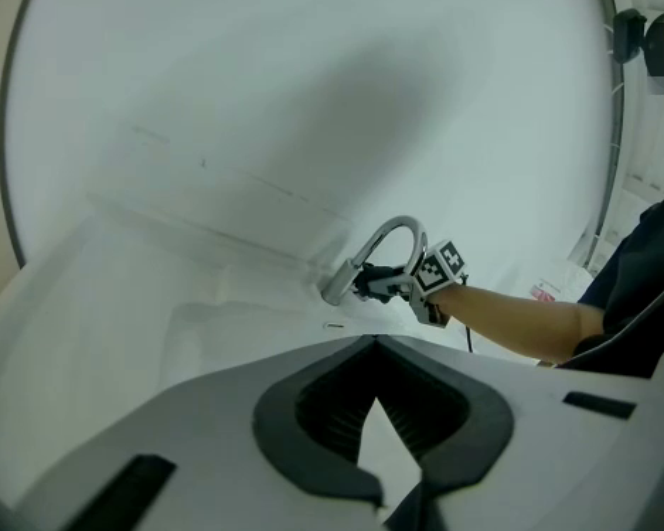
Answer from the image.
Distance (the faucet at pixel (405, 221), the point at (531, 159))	695 millimetres
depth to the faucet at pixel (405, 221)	377 millimetres
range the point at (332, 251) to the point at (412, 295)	209 millimetres
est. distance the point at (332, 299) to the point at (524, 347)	385 millimetres
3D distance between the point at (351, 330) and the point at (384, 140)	415 millimetres
